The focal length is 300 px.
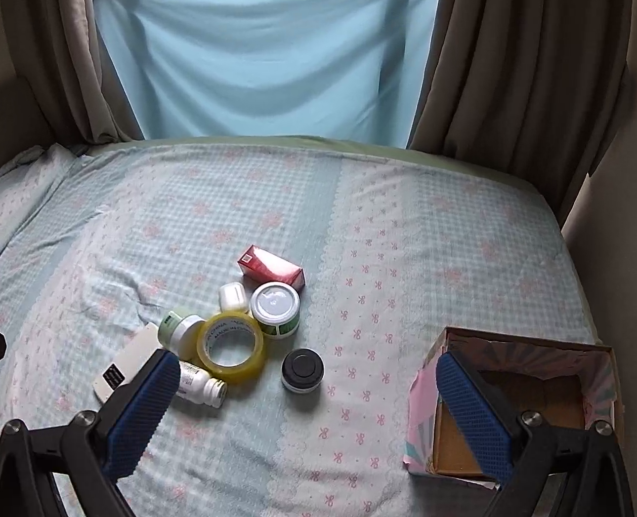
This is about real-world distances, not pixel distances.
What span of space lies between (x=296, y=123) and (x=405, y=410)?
3.133 feet

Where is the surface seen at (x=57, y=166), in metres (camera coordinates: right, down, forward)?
(-0.885, -0.325, 0.715)

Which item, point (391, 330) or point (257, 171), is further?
point (257, 171)

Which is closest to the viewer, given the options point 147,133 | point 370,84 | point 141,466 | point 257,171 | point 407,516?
point 407,516

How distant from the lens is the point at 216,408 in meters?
0.351

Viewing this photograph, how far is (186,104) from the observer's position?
98.6 centimetres

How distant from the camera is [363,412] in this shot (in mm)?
363

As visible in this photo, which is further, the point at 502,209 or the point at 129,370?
the point at 502,209

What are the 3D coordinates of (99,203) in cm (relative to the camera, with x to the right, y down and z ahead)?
(-58.3, -15.2, 65.0)

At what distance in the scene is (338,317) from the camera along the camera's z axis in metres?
0.458

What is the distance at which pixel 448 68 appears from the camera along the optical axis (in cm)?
60.3

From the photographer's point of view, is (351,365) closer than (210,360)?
No

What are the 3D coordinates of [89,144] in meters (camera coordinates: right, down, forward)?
(-0.882, -0.454, 0.868)

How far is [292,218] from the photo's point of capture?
593 millimetres

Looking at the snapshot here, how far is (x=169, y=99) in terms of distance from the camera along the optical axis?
973mm

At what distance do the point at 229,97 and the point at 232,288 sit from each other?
0.810m

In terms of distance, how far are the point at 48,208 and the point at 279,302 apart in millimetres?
842

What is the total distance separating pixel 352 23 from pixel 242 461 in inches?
41.82

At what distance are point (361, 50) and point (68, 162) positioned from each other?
105.6cm

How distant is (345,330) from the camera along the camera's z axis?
44.4cm

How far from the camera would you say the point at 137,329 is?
43.4cm

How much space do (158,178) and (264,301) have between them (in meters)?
0.519

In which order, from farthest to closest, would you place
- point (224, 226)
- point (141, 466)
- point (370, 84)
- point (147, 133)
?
point (147, 133), point (370, 84), point (224, 226), point (141, 466)
